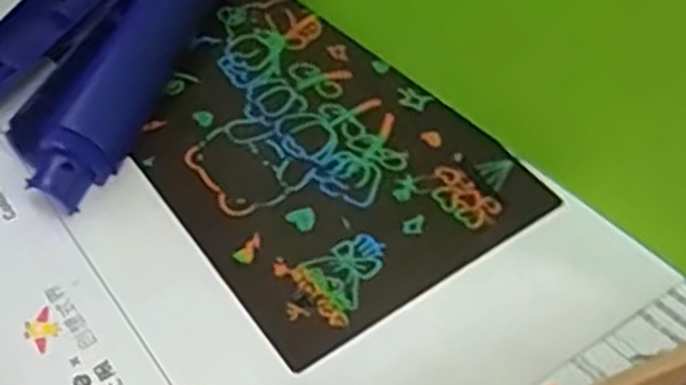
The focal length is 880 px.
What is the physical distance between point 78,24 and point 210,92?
7.4cm

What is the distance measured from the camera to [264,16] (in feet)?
1.485

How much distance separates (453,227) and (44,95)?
0.638 ft

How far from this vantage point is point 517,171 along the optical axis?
0.412 m

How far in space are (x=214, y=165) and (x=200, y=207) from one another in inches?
0.92

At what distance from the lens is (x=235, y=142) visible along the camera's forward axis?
1.348 ft

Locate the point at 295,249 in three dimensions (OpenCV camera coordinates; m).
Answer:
(-0.021, 0.025, 0.382)

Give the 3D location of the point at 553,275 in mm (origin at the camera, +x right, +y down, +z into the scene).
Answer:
(85, 35, 385)

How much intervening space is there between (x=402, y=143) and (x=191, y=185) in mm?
99

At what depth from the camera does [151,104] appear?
41.4 centimetres

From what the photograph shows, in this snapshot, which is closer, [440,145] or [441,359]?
[441,359]

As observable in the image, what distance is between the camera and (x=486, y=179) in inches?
16.10

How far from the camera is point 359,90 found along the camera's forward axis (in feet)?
1.416

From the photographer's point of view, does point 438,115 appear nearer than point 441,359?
No

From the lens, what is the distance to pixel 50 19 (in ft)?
1.381

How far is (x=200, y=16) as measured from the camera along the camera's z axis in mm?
447

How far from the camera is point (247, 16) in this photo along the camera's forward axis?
454 millimetres

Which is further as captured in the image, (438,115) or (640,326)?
(438,115)

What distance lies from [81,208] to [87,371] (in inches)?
3.10

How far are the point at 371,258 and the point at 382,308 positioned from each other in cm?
2.3

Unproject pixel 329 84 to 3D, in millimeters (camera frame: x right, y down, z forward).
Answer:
(-7, -52, 434)
